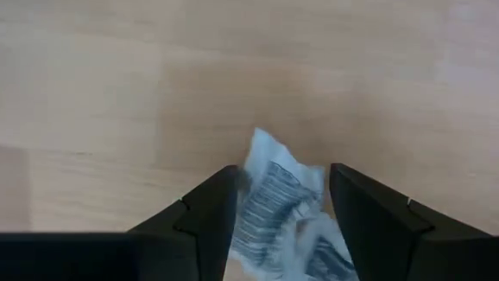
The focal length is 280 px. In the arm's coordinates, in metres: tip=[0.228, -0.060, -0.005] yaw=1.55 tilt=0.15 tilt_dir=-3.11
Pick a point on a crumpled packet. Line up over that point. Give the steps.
Crumpled packet: at (275, 196)
Spot straight below the gripper: (283, 174)
Offset right in the picture ≈ -0.003 m
Offset up in the picture ≈ -0.007 m
Picture right, in the arm's axes = (cos(yaw), sin(yaw)) = (cos(1.55), sin(1.55)) = (0.021, 1.000)
Picture up, in the arm's axes = (-sin(yaw), cos(yaw)) = (-1.000, 0.021)
Move = offset right * picture right + offset up * picture up = -0.003 * (0.021, 1.000) + (-0.007) * (-1.000, 0.021) = (0.007, -0.003) m
New position = tip + move = (0.228, -0.060) + (0.007, -0.003) = (0.235, -0.063) m
Distance to move = sqrt(0.007^2 + (-0.003)^2) = 0.008 m
Lined up before the move (within 0.02 m)? 0.008 < 0.02, so yes
